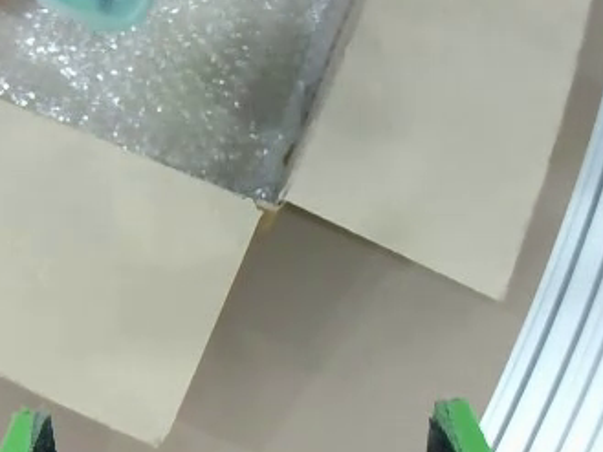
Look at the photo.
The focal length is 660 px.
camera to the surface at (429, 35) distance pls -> ~302 mm
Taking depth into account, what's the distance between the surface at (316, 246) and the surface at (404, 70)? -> ~130 mm
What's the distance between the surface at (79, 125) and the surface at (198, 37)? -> ~88 mm
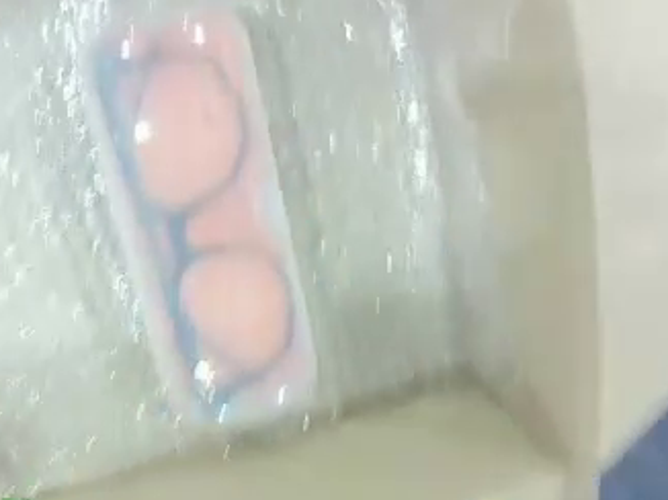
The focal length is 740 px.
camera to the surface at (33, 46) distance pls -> ~256 mm
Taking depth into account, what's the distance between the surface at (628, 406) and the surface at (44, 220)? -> ~233 mm
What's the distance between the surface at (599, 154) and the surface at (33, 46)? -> ~201 mm
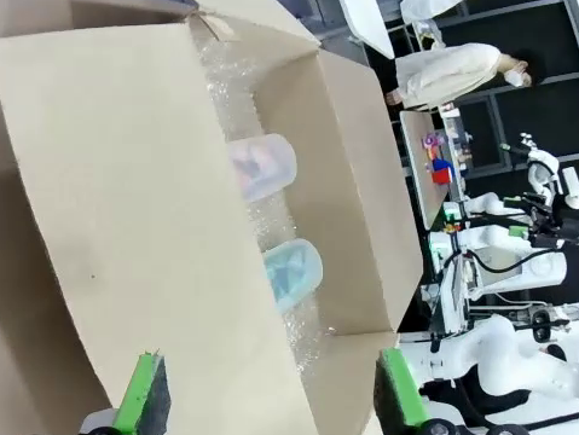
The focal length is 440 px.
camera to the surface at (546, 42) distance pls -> ~3864 mm
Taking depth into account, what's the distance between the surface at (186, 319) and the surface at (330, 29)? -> ~1314 mm
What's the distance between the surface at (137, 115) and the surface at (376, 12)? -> ~1524 mm
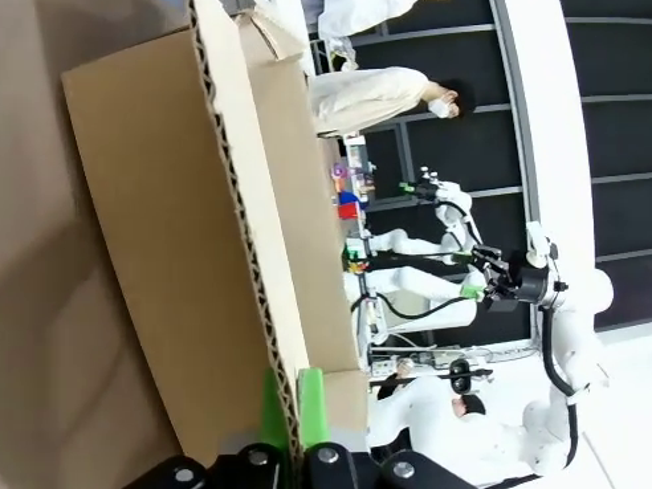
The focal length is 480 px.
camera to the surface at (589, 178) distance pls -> ~4472 mm
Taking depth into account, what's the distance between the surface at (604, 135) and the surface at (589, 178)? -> ~489 mm
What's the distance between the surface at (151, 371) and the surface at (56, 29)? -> ~200 mm
